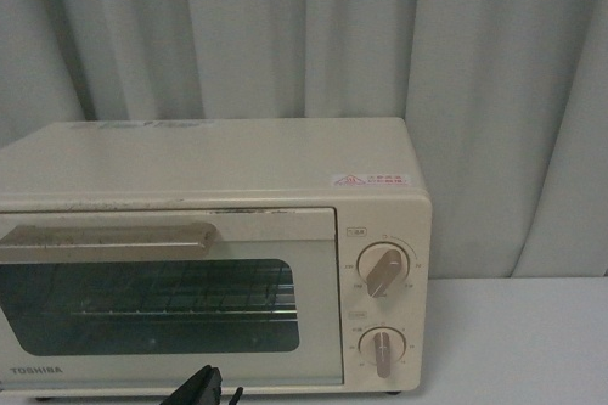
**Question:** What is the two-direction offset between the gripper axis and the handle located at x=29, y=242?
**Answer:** left: 210mm / down: 69mm

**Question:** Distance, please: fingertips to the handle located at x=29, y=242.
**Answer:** approximately 288mm

